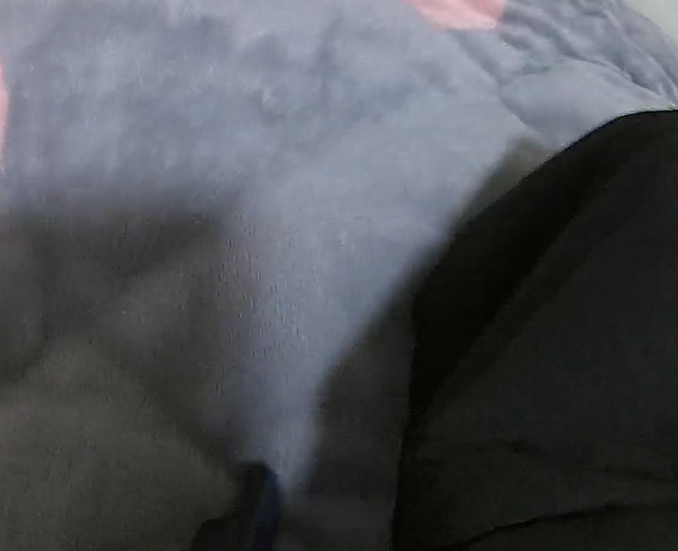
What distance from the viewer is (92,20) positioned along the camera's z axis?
122 millimetres

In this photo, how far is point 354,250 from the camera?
137 millimetres

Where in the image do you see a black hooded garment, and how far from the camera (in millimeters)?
(593, 384), 86 millimeters

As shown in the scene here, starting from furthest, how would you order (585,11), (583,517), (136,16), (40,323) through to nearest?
1. (585,11)
2. (136,16)
3. (40,323)
4. (583,517)

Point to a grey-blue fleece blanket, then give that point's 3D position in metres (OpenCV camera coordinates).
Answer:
(219, 86), at (-0.037, -0.060, 0.136)

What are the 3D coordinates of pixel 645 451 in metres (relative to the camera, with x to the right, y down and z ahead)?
(0.065, 0.035, 0.079)

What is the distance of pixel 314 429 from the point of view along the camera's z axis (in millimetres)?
113

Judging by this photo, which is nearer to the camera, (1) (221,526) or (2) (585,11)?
(1) (221,526)

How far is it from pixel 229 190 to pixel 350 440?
75 millimetres

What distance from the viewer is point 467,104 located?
0.195m

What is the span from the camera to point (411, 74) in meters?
0.184

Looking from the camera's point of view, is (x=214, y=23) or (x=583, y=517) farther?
(x=214, y=23)

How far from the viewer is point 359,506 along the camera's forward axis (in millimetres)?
107

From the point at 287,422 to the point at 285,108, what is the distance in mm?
97

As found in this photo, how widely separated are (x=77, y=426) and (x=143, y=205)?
5.7cm

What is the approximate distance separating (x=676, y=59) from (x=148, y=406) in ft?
1.967

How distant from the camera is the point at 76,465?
8.6cm

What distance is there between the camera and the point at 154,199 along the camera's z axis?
0.117m

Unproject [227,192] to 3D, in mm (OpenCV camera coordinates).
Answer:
(-31, -23, 127)
